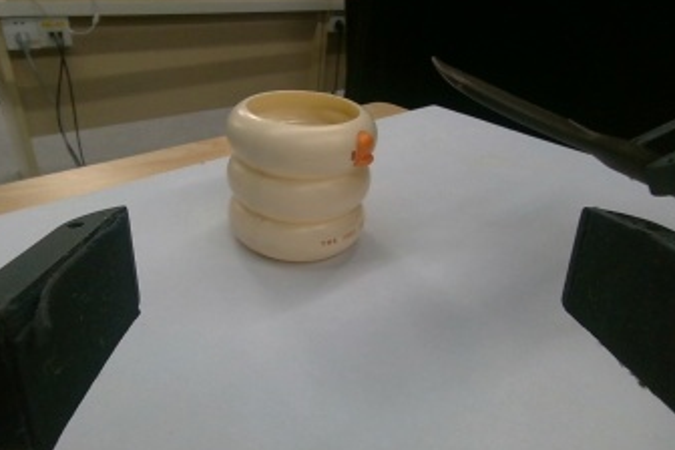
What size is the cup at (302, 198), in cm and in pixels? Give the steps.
True size ≈ 12.8 cm
Edge pixels: (302, 91), (302, 262)
Apparent size = 262 - 91 = 171 px
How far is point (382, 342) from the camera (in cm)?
25.1
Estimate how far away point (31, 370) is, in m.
0.060
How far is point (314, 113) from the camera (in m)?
0.328
